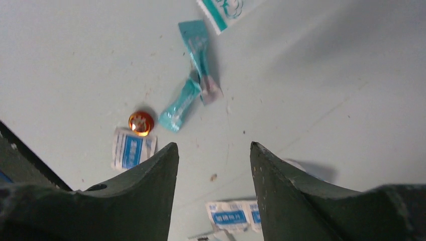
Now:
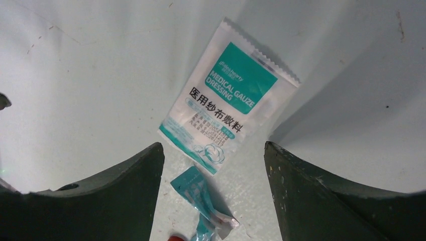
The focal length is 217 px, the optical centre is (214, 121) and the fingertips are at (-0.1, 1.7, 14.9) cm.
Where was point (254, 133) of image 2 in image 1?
out of view
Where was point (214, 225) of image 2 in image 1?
[202, 87]
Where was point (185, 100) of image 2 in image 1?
out of view
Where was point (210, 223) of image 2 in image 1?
[200, 83]
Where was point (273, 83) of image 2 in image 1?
out of view
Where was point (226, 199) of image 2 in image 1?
[221, 66]
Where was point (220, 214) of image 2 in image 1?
[210, 79]
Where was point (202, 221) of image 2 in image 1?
[193, 78]
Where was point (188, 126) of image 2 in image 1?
out of view
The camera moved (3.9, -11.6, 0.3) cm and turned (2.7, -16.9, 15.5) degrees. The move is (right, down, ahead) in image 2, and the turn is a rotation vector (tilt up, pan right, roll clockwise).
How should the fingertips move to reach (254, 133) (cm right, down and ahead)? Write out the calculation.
In image 1: out of view, so can't triangulate
Depth: about 15.0 cm
Right of the camera = (x - centre x) * depth / focal length = (254 - 214) * 15.0 / 217 = 2.8 cm
Down from the camera = (y - centre y) * depth / focal length = (133 - 121) * 15.0 / 217 = 0.8 cm
Offset = (right, down, depth) - fingertips = (2.8, 0.8, 15.0) - (-0.1, 1.7, 14.9) = (2.9, -0.9, 0.1) cm
Is that point where the fingertips would close? maybe
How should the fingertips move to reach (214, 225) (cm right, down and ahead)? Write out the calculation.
In image 1: (202, 87)
Lens distortion: small
Without the rotation = (202, 87) rotated by (-2.7, 16.9, -15.5) degrees = (259, 92)
Shift in y = 92 - 225 = -133 px
Pixels from centre = 92 - 121 = -29 px
Depth = (focal length * move down - pixels from centre * move ahead) / shift = (217 * (-11.6) - (-29) * 0.3) / (-133) = (-2517.2 - (-8.7)) / (-133) = -2508.5 / (-133) = 18.9 cm
Right of the camera = (x - centre x) * depth / focal length = (214 - 214) * 18.9 / 217 = 0.0 cm
Down from the camera = (y - centre y) * depth / focal length = (225 - 121) * 18.9 / 217 = 9.1 cm
Offset = (right, down, depth) - fingertips = (0.0, 9.1, 18.9) - (-0.1, 1.7, 14.9) = (0.1, 7.4, 4.0) cm
Is that point where the fingertips would close? no
